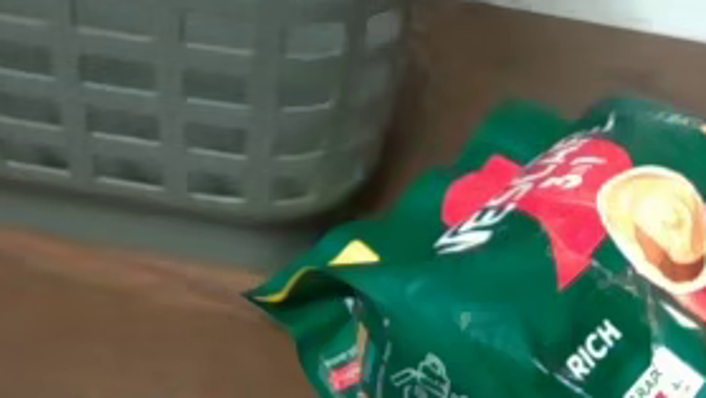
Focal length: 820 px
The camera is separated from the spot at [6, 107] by 31 centimetres.
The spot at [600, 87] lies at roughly 52 centimetres from the camera.
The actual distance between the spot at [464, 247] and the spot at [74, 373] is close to 15 centimetres.
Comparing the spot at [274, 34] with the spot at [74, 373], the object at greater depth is the spot at [74, 373].
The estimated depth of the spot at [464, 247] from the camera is 28 centimetres.
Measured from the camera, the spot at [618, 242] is 27 centimetres away.
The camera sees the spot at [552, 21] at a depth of 60 centimetres.
